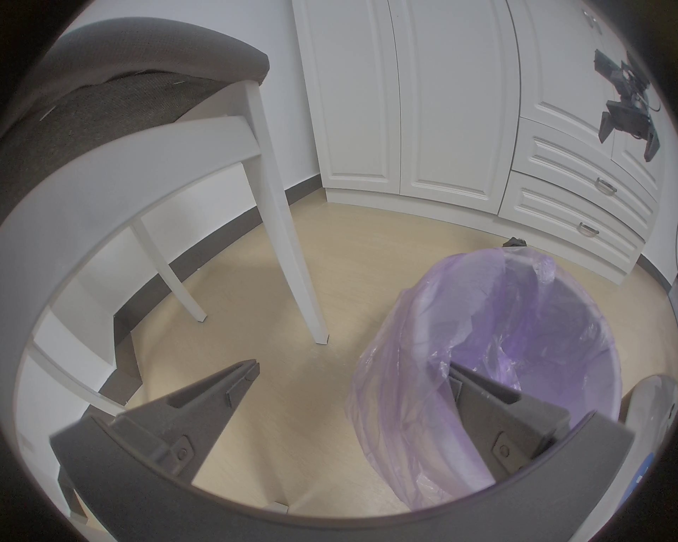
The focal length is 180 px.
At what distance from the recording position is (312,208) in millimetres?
917

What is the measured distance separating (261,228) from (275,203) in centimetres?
73.3

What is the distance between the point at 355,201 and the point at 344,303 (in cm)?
60.0

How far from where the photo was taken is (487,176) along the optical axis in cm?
47.6

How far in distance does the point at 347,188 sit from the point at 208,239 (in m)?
0.660

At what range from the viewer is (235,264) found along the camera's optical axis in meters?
0.626

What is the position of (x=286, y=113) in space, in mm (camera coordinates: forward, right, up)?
(746, -273, 829)

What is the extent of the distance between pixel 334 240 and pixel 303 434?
57.2cm

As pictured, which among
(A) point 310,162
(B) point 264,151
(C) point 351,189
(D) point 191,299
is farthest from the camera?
(A) point 310,162

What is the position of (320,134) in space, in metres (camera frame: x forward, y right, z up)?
(0.697, -0.082, 0.615)

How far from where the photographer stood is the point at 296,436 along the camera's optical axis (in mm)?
236

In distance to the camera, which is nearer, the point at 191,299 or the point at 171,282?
the point at 171,282

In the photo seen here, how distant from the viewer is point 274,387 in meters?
0.304

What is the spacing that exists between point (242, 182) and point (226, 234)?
24.7 centimetres

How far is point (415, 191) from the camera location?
0.663m

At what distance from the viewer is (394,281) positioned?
1.564 feet

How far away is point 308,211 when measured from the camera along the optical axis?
894 millimetres

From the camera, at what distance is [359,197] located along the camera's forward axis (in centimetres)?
83.6

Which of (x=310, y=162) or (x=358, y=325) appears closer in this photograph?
(x=358, y=325)

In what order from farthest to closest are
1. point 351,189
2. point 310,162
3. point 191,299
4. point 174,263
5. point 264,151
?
point 310,162 > point 351,189 > point 174,263 > point 191,299 > point 264,151

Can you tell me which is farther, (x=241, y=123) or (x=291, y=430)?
(x=291, y=430)

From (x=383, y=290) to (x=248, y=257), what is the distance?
507 mm

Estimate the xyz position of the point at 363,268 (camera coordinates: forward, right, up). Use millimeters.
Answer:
(526, 74, 9)
